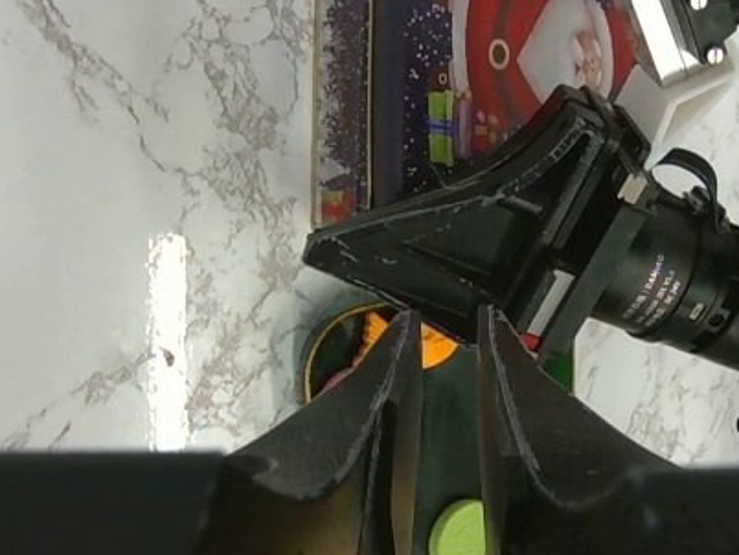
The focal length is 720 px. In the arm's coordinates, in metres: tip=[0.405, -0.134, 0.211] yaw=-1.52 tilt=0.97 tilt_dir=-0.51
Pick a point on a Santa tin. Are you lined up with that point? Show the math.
Santa tin: at (462, 32)
Going straight down, the gripper lands at: (163, 243)
Gap right in the picture ≈ 0.108 m
Gap up in the picture ≈ 0.089 m
Picture right, in the arm's axes = (cos(yaw), sin(yaw)) = (cos(-1.52), sin(-1.52)) = (0.051, -0.999)
Picture up, in the arm's axes = (-sin(yaw), cos(yaw)) = (0.999, 0.051)
Move = gap right × picture right + gap up × picture up = 0.108 × (0.051, -0.999) + 0.089 × (0.999, 0.051) = (0.094, -0.103) m
Goal = tip + move = (0.405, -0.134) + (0.094, -0.103) = (0.499, -0.237) m
Distance to move = √(0.094² + (-0.103)²) = 0.139 m
Lined up (within 0.02 m)? 0.139 ≥ 0.02, so no
